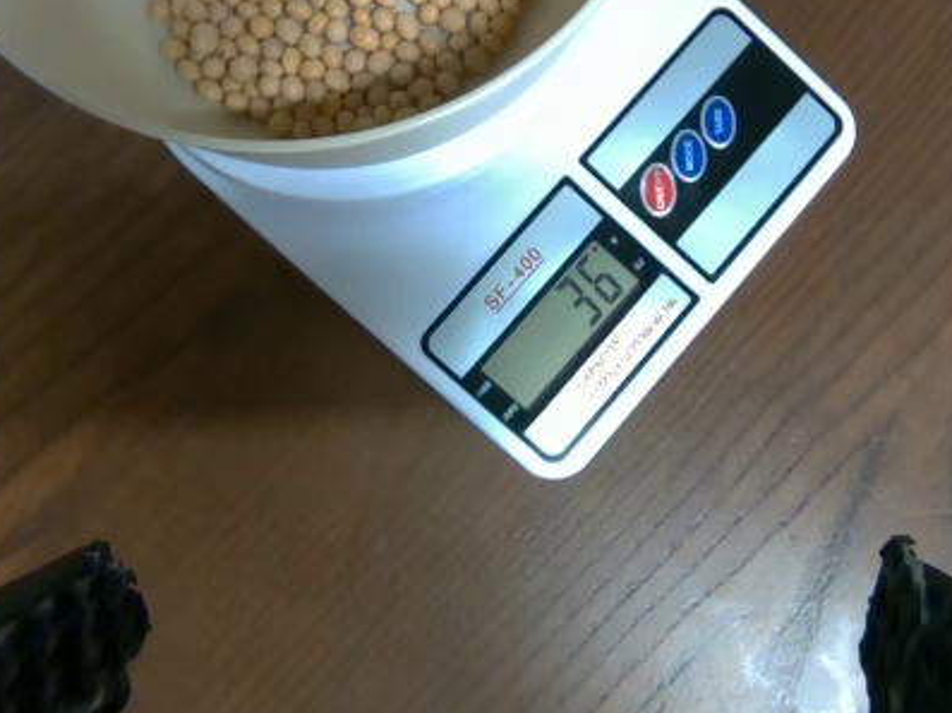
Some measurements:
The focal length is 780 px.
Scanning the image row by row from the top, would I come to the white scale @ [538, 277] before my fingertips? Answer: yes
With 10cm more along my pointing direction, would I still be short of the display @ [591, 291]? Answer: yes
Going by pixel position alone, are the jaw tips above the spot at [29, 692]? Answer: yes
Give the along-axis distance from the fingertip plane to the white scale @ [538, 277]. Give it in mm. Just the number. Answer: 149
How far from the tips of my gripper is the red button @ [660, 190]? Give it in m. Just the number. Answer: 0.172
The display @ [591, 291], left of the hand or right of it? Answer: right
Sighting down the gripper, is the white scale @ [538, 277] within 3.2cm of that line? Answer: yes
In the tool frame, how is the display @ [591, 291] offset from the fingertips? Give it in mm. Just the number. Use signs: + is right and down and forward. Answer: (25, 23, 148)
